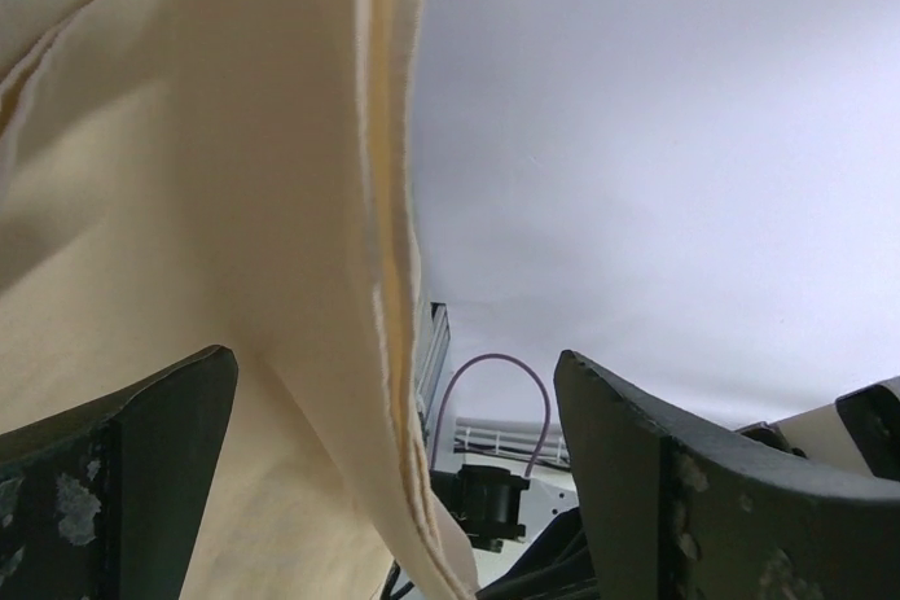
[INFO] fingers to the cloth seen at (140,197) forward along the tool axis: 0.076 meters.
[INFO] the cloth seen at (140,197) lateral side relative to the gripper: Left.
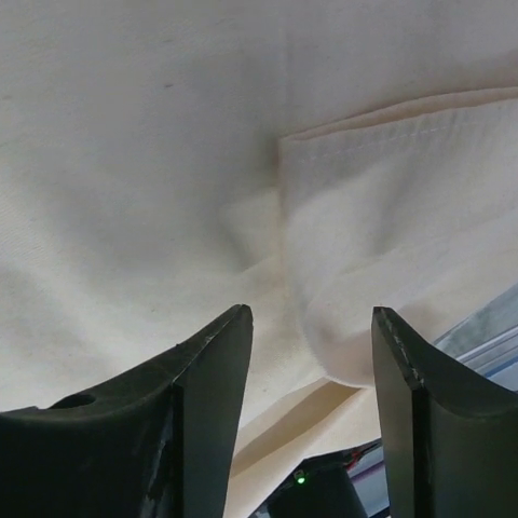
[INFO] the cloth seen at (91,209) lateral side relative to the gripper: Left.
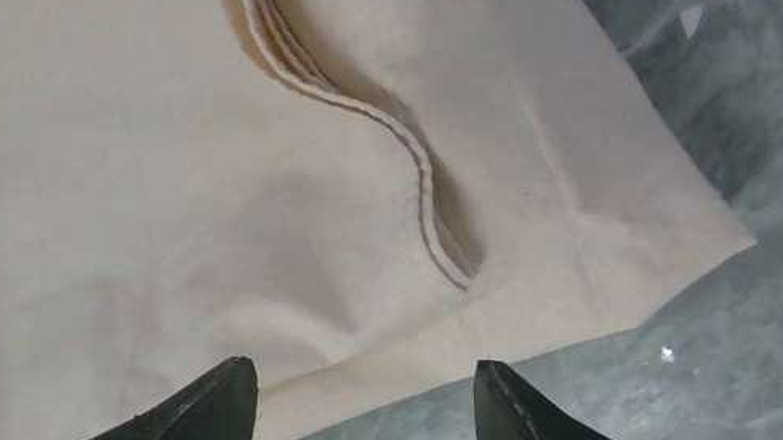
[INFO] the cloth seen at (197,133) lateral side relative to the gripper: Left.
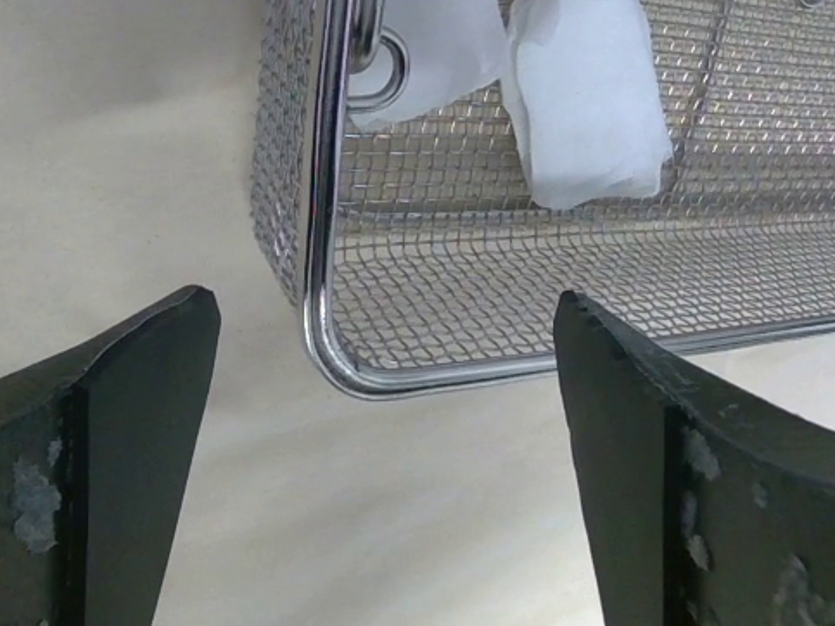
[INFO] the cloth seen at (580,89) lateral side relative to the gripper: Right.
